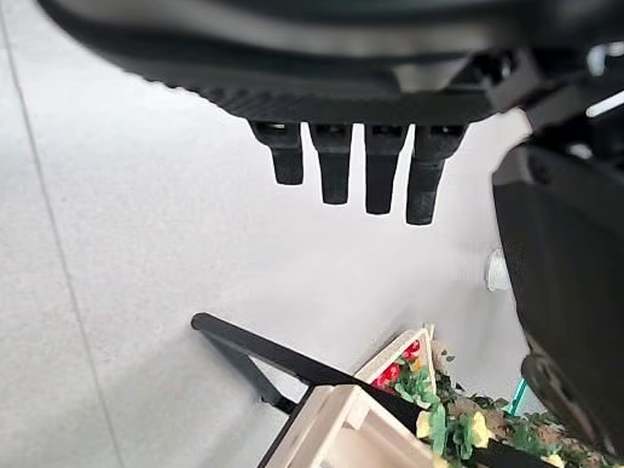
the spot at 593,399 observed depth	0.067 m
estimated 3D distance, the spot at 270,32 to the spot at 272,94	0.019 m
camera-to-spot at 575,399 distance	0.072 m
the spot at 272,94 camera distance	0.068 m
